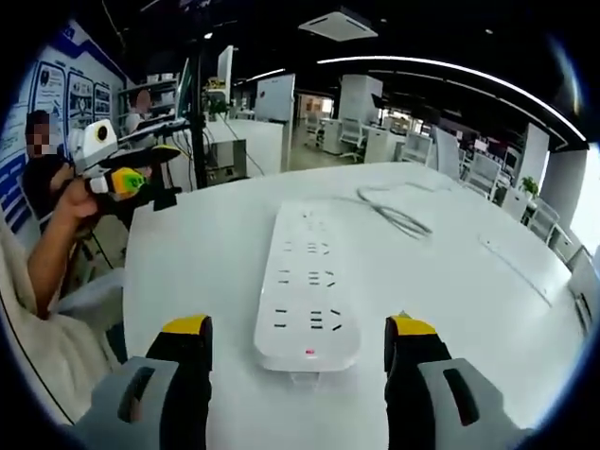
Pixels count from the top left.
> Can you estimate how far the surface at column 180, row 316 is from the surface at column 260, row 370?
approx 3.5 in
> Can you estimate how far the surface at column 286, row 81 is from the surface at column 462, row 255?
approx 93.8 in
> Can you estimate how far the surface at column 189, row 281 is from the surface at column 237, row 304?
approx 2.5 in
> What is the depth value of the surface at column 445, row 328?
Depth: 5.9 in.
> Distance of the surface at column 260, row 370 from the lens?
I'd estimate 4.7 in.
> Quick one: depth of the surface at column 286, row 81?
Looks like 73.4 in.
